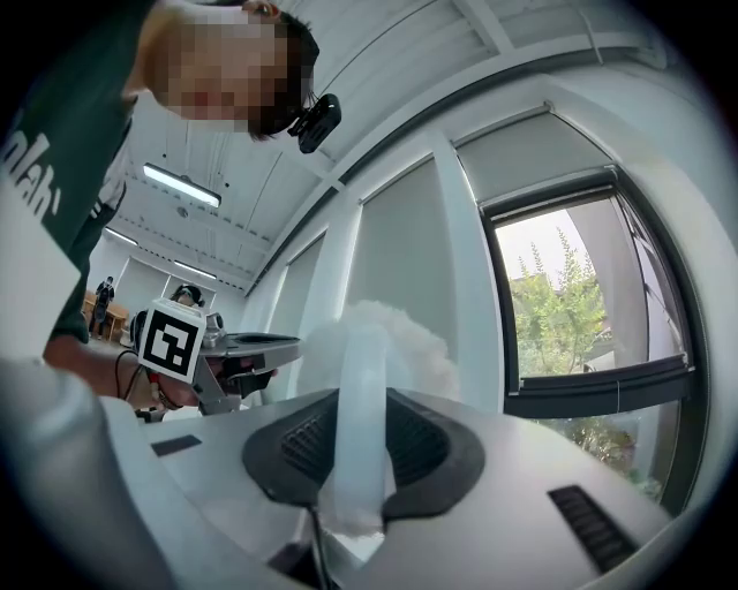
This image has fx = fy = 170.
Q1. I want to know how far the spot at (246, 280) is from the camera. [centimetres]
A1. 373.8 centimetres.

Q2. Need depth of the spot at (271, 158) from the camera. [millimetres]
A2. 1298 millimetres.

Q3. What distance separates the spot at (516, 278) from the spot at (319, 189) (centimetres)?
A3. 170.3 centimetres.

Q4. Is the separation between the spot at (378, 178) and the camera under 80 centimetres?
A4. No.

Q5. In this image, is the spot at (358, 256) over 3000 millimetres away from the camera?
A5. No.

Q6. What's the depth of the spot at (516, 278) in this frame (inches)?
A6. 23.0 inches.

